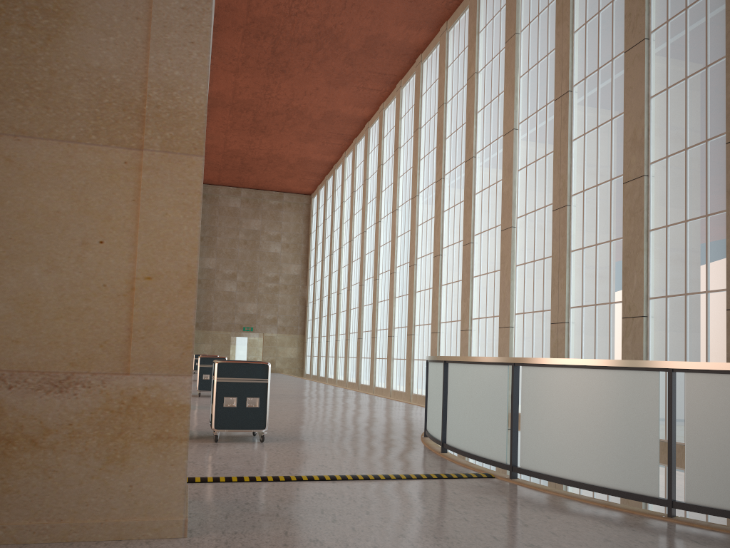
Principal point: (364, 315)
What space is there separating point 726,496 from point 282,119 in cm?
3947

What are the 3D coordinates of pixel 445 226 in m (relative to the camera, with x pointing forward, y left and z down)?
(28.34, -3.60, -3.99)

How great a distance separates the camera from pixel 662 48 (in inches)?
608

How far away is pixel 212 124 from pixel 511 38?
26136mm

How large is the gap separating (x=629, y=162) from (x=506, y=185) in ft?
21.8

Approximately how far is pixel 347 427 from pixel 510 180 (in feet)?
38.3

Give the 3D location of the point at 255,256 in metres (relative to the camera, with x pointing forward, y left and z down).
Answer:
(59.82, 10.38, -5.58)

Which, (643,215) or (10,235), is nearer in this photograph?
(10,235)

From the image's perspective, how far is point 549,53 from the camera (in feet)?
67.2

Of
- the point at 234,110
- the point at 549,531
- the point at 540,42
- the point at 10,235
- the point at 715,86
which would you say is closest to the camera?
the point at 10,235

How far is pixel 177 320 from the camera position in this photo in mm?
5819

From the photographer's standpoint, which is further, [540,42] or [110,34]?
[540,42]

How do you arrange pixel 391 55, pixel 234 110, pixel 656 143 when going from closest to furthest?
pixel 656 143 → pixel 391 55 → pixel 234 110

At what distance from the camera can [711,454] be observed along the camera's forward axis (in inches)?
269

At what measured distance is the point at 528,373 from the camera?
893 cm

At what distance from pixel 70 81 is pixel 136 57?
629 millimetres

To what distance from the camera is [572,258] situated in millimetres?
18646

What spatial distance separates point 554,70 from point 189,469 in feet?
56.6

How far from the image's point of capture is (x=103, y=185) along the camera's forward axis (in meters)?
5.74

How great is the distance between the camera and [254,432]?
42.4 ft

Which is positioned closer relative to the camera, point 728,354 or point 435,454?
point 435,454

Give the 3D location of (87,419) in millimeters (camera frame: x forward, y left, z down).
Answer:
(5567, 2450, 922)

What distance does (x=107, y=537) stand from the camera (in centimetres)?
553
